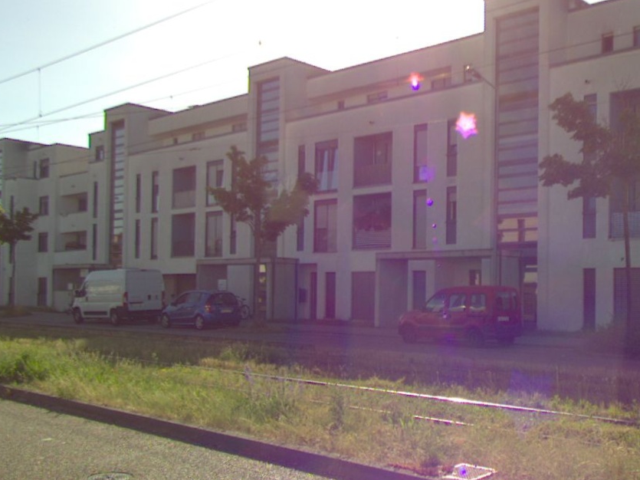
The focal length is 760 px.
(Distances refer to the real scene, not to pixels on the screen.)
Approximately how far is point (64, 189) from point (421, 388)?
180 feet

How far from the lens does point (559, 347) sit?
20.9 meters

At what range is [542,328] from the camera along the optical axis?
91.3 feet

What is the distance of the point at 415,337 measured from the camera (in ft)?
75.1

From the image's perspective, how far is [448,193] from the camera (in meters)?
31.7

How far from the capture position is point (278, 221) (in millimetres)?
29175

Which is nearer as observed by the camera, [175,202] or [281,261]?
[281,261]

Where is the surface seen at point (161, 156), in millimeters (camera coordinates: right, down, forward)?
(-9438, -4864, 48713)

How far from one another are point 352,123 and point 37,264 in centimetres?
3703

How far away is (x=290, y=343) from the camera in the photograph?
23.5 meters

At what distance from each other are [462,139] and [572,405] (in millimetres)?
22862

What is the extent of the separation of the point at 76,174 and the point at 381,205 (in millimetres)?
36375

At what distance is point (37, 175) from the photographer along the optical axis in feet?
213

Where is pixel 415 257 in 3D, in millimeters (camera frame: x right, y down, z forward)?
(3660, 623, 28686)

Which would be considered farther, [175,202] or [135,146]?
[135,146]

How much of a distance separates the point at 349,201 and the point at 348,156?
6.90 ft

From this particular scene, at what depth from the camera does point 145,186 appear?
49884 mm

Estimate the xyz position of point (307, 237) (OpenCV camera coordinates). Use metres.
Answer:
(-0.52, -0.11, 38.30)

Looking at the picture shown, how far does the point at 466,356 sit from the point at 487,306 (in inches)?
118

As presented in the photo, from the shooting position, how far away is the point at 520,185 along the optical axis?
31816mm

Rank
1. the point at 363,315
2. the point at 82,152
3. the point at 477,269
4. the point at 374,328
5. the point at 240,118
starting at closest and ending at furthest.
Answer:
the point at 374,328
the point at 477,269
the point at 363,315
the point at 240,118
the point at 82,152

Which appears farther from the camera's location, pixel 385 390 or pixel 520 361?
pixel 520 361

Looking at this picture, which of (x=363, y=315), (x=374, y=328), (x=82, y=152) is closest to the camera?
(x=374, y=328)
